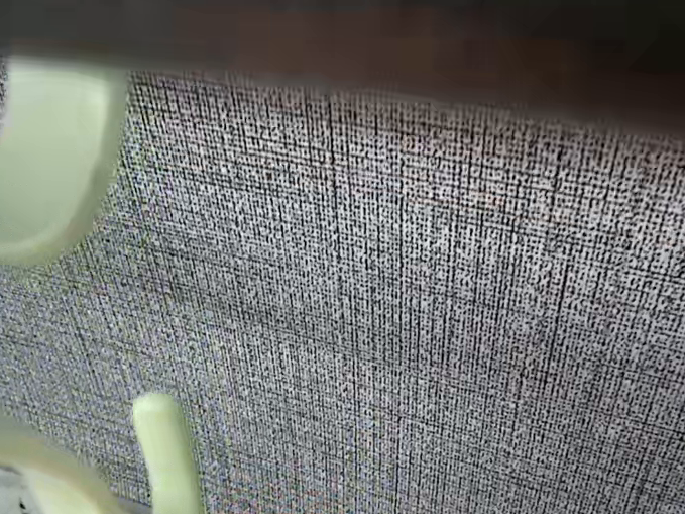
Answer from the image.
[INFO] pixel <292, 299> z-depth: 506 mm.
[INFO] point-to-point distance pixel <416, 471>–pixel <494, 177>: 258 mm.
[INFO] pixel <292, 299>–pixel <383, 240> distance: 94 mm.
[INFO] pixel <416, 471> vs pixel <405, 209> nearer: Pixel <405, 209>.
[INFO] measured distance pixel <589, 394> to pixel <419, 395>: 128 mm.
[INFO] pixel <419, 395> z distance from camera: 505 mm.
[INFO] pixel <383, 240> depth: 450 mm.
